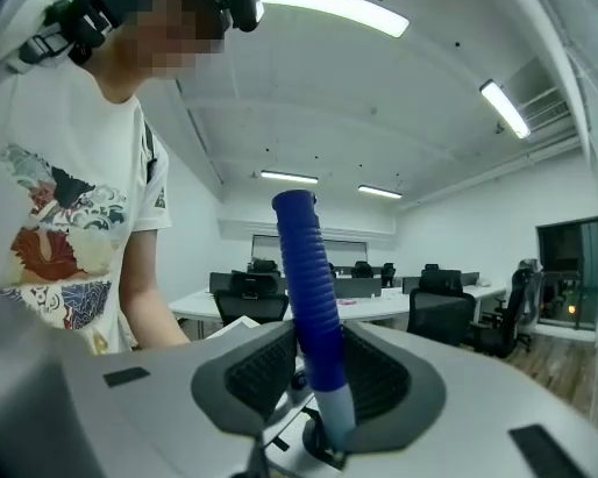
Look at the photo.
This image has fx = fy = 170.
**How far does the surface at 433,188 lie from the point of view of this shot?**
3.79 metres

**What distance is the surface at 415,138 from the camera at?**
2.73 metres

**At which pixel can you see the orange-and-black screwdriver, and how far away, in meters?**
orange-and-black screwdriver not visible

